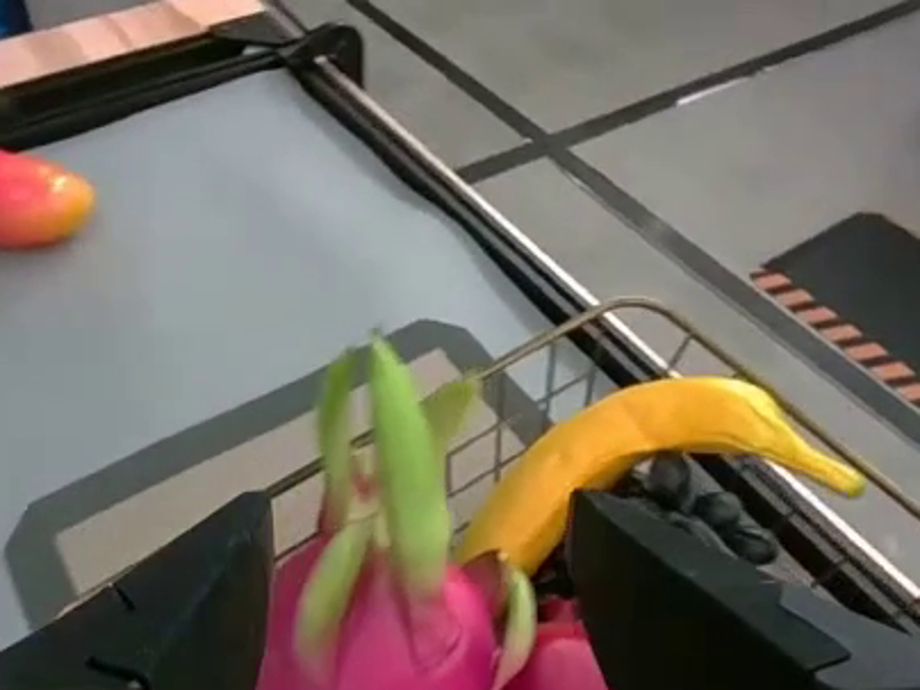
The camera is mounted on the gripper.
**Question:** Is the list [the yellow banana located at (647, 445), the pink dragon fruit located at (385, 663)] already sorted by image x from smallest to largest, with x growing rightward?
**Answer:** no

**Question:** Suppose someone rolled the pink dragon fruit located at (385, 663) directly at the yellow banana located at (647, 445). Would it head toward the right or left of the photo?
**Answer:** right

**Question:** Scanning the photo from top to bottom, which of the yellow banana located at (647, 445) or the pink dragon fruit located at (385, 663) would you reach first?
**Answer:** the yellow banana

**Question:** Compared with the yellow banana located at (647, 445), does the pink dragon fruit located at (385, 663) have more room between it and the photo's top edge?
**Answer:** yes

